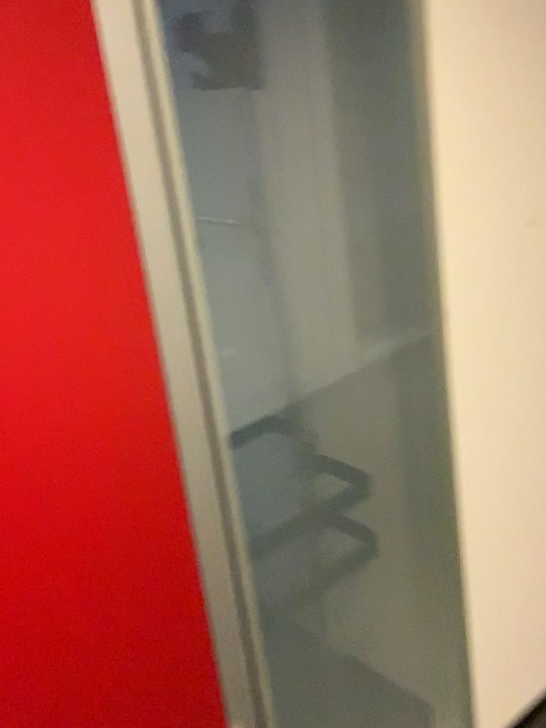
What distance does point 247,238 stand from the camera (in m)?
1.87

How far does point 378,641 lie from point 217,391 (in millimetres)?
608

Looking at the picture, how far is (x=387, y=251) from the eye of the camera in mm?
1457

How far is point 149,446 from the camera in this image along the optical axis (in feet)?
3.52

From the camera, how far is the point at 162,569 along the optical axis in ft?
3.70

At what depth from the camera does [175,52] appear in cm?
170

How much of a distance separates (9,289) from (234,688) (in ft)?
2.27

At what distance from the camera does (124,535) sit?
1.08 meters

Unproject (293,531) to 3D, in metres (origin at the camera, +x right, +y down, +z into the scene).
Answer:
(0.03, 0.24, 1.32)

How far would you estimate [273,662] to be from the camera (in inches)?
53.8

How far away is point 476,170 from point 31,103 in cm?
79

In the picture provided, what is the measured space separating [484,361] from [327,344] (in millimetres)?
297

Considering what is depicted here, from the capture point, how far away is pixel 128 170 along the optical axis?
97 cm

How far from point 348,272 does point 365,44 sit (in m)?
0.43

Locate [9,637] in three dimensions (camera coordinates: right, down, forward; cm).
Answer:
(-29, 31, 101)

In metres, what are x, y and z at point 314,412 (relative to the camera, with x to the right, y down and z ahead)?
(0.07, 0.08, 1.56)

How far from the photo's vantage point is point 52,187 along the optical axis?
0.93 m

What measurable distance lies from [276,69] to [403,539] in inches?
33.6
